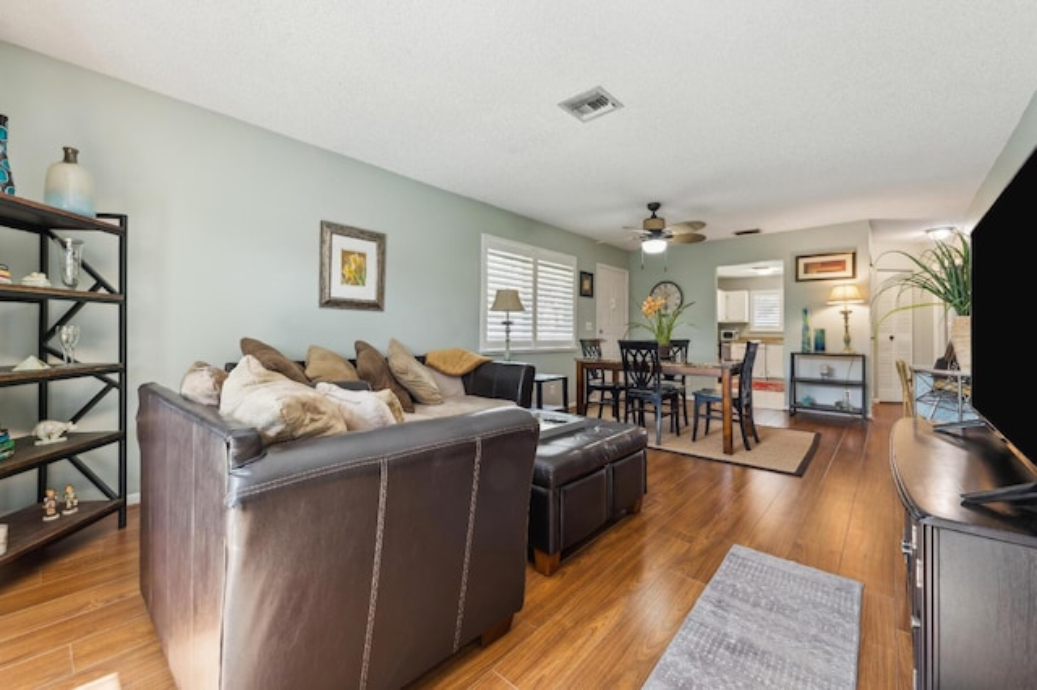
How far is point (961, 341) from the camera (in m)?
2.053
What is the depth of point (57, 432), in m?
2.115
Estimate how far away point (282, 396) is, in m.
1.059
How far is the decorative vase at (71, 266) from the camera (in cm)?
213.5
